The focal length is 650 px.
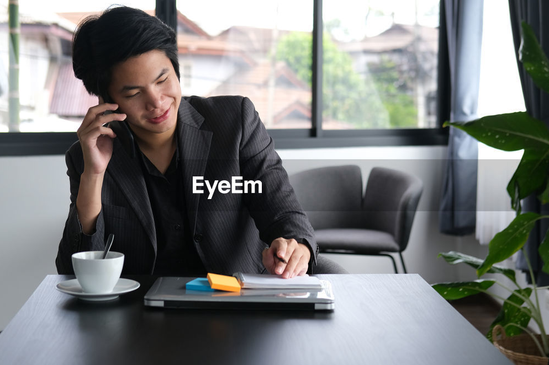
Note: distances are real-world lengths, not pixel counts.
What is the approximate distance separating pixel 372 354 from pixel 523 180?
150cm

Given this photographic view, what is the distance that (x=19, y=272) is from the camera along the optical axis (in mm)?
3357

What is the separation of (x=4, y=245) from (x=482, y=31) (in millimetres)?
2894

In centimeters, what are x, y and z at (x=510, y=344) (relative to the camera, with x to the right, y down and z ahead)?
(93, 64, 257)

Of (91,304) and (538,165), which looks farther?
(538,165)

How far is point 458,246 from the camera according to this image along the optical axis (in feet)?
13.6

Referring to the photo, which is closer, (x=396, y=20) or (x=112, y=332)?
(x=112, y=332)

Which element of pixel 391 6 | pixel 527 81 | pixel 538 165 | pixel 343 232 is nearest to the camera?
pixel 538 165

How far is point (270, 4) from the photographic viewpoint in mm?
3970

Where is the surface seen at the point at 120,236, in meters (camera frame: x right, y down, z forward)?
(-0.41, 0.14, 1.74)

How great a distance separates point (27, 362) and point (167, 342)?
21 centimetres

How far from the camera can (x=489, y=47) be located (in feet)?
12.1

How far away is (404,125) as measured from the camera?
4.25 m

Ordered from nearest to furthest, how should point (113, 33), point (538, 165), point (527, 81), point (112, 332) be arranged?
point (112, 332)
point (113, 33)
point (538, 165)
point (527, 81)

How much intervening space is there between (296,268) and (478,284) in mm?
1172

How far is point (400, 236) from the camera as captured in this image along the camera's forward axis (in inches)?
130

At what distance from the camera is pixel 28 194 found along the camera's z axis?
3.35m

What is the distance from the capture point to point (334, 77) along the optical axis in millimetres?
4116

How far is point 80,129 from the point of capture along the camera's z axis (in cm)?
172

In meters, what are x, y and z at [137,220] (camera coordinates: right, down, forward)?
(-0.37, 0.10, 1.74)

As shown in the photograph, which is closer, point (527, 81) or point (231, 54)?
point (527, 81)

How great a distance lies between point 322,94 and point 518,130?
2017 millimetres

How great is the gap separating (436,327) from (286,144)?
111 inches
